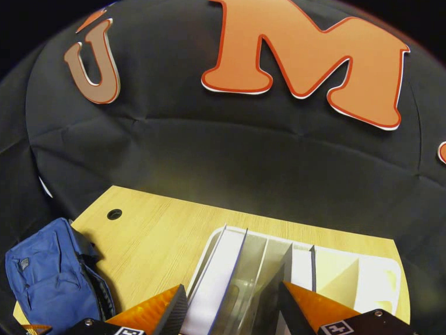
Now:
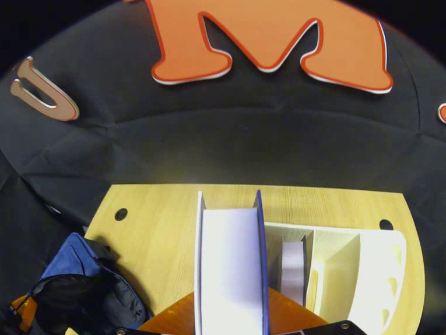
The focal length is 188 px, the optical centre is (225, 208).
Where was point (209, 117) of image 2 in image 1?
[234, 132]
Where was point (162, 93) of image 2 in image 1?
[202, 98]
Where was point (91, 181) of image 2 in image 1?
[93, 175]
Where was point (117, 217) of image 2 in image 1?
[109, 216]
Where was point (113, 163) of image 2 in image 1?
[123, 160]
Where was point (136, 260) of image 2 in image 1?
[118, 261]
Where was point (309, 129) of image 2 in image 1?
[320, 160]
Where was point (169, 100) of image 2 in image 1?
[205, 106]
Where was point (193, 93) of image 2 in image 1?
[228, 106]
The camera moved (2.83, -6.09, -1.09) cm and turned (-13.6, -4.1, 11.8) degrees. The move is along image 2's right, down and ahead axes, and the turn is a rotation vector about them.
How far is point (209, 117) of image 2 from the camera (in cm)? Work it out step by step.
In image 1: (234, 132)
Lens distortion: too large to triangulate
Estimated depth ≈ 31.2 cm
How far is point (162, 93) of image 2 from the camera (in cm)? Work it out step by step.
In image 1: (202, 98)
Lens distortion: too large to triangulate
Estimated depth ≈ 25.6 cm
